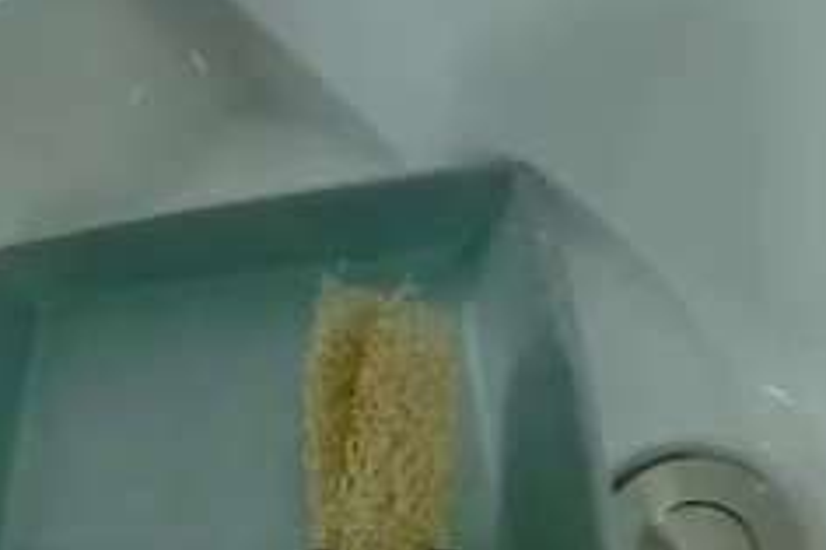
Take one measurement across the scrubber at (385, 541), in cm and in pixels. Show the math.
Actual size: about 2.5 cm
Opposite edges: (316, 541), (442, 541)
Size in pixels = 442 - 316 = 126 px
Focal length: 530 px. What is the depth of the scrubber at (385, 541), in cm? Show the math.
Distance from the camera = focal length * actual size / size in pixels = 530 * 2.5 / 126 = 10.5 cm
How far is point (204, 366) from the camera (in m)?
0.18
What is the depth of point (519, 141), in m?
0.15
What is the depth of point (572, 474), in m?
0.12
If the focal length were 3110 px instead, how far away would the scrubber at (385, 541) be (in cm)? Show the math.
Distance from the camera = focal length * actual size / size in pixels = 3110 * 2.5 / 126 = 61.7 cm
